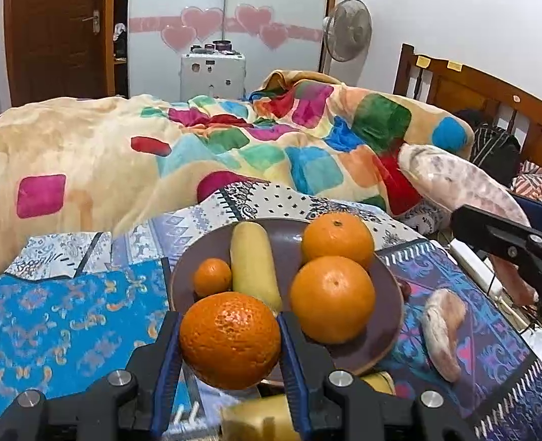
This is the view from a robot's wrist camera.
### distance camera the spot at pixel (303, 117)
About 916 mm.

### what is distance of the spot at pixel (475, 195) to the camera
The depth is 143 mm.

### How much extra distance from the camera does the spot at pixel (266, 95) have compared with the spot at pixel (276, 153)?
Around 531 mm, I think.

### I need to know: is the spot at pixel (343, 326) over 84 mm from the camera?
Yes

### Compare the depth of the spot at pixel (264, 284) and the spot at pixel (389, 258). Which is farther?
The spot at pixel (389, 258) is further away.

### How far from the spot at pixel (266, 95) is the spot at pixel (343, 326)?
I get 1089 mm.

